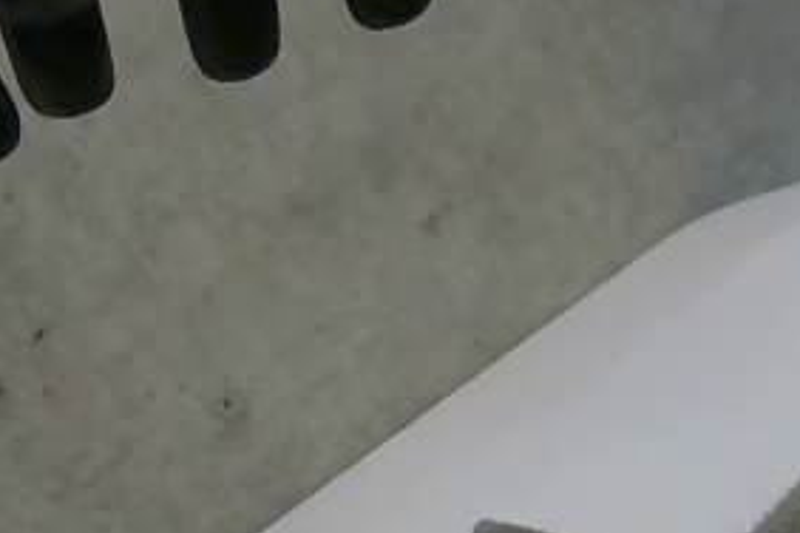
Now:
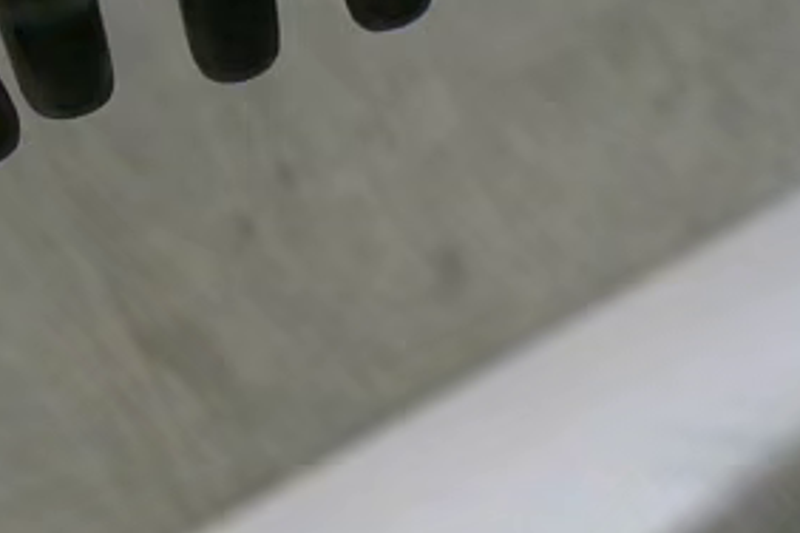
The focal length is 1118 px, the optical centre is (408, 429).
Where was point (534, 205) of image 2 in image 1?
[314, 339]
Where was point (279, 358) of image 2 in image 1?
[51, 531]
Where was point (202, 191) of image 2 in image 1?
out of view
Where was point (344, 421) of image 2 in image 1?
out of view
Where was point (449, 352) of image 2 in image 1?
[241, 502]
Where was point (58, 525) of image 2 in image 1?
out of view
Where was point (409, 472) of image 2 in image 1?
out of view
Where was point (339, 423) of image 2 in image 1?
out of view
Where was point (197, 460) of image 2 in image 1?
out of view
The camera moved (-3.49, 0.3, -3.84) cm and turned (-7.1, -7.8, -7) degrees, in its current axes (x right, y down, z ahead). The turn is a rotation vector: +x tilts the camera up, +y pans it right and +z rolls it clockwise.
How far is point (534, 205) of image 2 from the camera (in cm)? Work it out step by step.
Match in image 1: (314, 339)
Lens distortion: small
Corrected for the turn = (314, 339) rotated by (7.1, 7.8, 7) degrees = (486, 196)
Disparity in x = 486 - 534 = -48 px
Pixels from centre = 486 - 408 = 78 px
Depth = (focal length · move right - pixels from centre · move ahead) / disparity = (1118 · (-3.49) - 78 · (-3.84)) / (-48) = (-3901.82 - (-299.52)) / (-48) = -3602.3 / (-48) = 75.0 cm
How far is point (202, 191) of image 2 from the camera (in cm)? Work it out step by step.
Match in image 1: out of view, so can't triangulate
Estimated depth ≈ 65.1 cm
